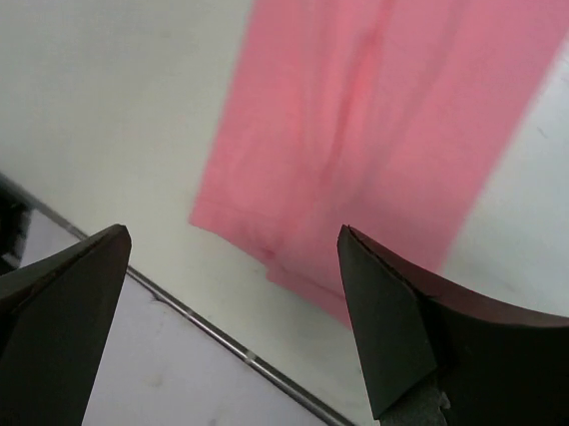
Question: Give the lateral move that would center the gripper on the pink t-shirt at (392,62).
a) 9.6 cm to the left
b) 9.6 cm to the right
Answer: b

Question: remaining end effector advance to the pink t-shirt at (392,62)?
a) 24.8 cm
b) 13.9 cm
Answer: b

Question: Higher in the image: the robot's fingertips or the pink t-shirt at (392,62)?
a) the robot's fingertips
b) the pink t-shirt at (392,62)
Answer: b

